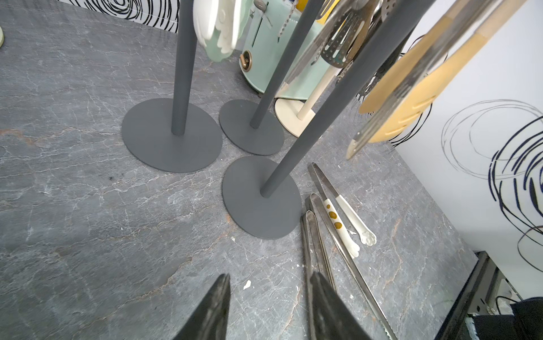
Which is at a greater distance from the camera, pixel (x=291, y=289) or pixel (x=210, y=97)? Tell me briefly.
Pixel (x=210, y=97), by depth.
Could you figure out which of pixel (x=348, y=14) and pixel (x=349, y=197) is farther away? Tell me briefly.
Farther: pixel (x=349, y=197)
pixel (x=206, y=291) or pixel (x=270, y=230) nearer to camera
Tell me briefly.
Pixel (x=206, y=291), it seems.
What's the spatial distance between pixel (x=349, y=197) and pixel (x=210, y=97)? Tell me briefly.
Somewhere around 0.347 m.
